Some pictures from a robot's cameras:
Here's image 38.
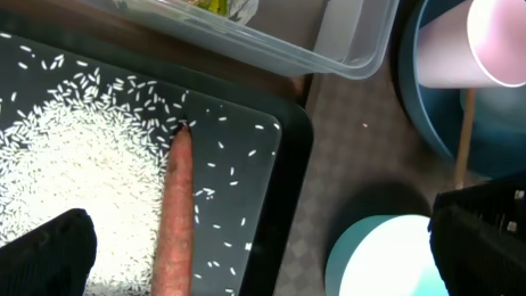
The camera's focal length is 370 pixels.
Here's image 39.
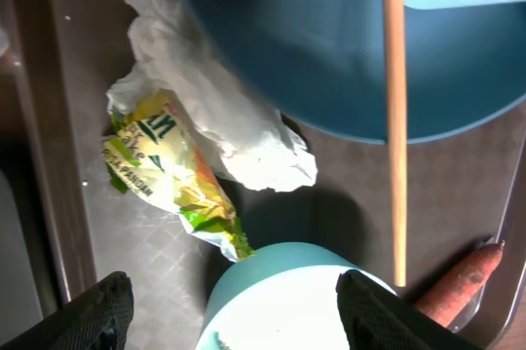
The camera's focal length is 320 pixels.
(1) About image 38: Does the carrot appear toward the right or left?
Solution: Left
